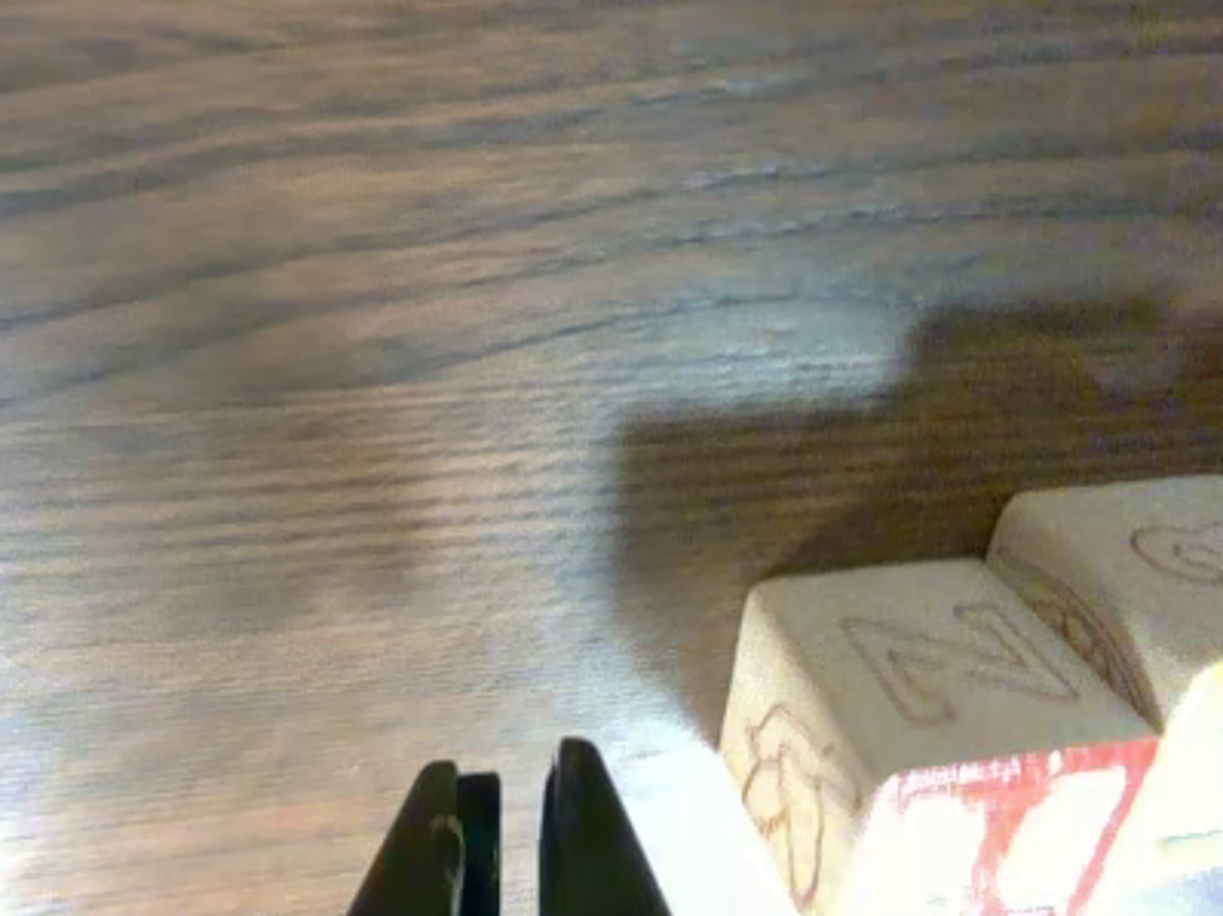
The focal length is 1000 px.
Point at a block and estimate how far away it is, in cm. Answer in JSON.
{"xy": [933, 749], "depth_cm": 9.1}
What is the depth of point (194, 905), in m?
0.127
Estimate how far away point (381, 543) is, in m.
0.104
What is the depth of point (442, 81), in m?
0.082
